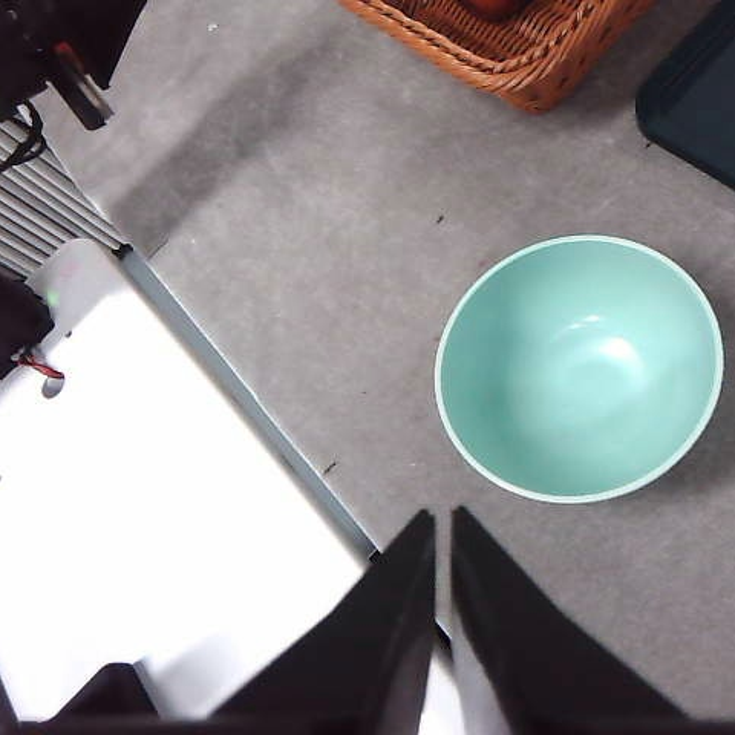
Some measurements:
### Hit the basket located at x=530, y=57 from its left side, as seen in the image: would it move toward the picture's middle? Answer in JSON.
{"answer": "no"}

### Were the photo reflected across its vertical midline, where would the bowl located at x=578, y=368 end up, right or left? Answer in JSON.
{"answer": "left"}

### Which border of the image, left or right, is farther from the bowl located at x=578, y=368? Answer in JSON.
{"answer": "left"}

